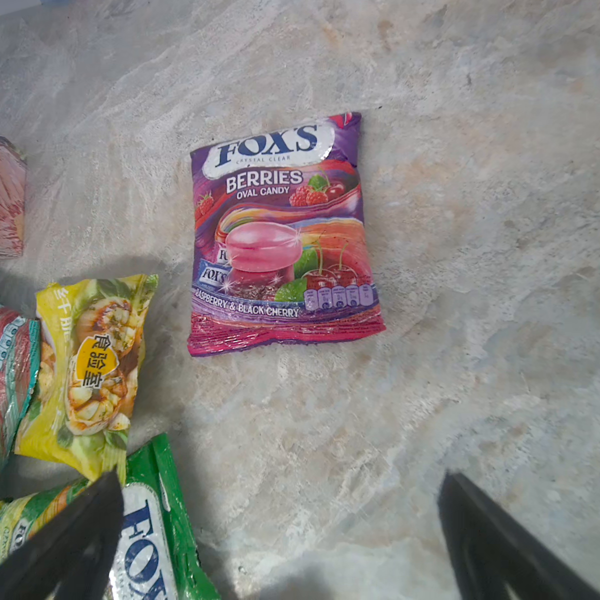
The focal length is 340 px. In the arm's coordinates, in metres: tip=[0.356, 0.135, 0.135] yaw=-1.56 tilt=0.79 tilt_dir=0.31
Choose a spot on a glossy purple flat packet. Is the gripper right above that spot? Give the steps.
Glossy purple flat packet: at (280, 234)
Where the gripper would land: (336, 443)
Gap right in the picture: about -0.025 m
Gap up in the picture: about 0.118 m
Picture right, in the arm's axes = (cos(yaw), sin(yaw)) = (cos(-1.56), sin(-1.56)) = (0.011, -1.000)
Picture up, in the arm's axes = (-sin(yaw), cos(yaw)) = (1.000, 0.011)
Move = gap right * picture right + gap up * picture up = -0.025 * (0.011, -1.000) + 0.118 * (1.000, 0.011) = (0.118, 0.026) m
New position = tip + move = (0.356, 0.135) + (0.118, 0.026) = (0.474, 0.161) m
Length of the move = sqrt(0.118^2 + 0.026^2) = 0.121 m
Lined up (within 0.02 m)? 0.121 >= 0.02, so no
